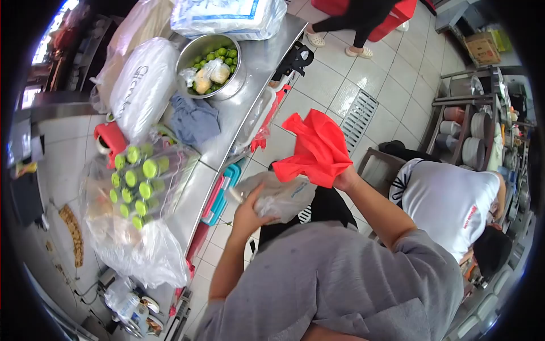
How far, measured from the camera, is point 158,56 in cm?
28.9

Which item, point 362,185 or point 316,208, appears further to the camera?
point 316,208

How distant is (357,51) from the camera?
3.225 ft

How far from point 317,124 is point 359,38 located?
1068 mm

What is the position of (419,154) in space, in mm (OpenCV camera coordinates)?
(1269, -146, 1148)

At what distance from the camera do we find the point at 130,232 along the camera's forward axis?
0.44 m

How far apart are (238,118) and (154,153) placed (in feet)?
0.83

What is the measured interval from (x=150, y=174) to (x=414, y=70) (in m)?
1.93

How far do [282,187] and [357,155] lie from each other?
93.7cm

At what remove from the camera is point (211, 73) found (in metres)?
0.38

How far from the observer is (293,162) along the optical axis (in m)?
0.38

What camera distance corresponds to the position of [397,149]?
46.18 inches

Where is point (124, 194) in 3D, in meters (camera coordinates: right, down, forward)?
(-0.402, 0.062, 0.328)

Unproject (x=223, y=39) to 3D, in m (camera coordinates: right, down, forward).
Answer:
(-0.153, -0.383, 0.389)

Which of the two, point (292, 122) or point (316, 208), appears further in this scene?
point (316, 208)

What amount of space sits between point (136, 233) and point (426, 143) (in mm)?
2009

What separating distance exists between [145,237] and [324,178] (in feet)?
2.06

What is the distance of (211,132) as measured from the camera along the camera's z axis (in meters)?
0.45

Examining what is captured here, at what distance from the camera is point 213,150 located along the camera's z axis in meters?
0.49

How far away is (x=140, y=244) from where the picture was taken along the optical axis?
1.506ft
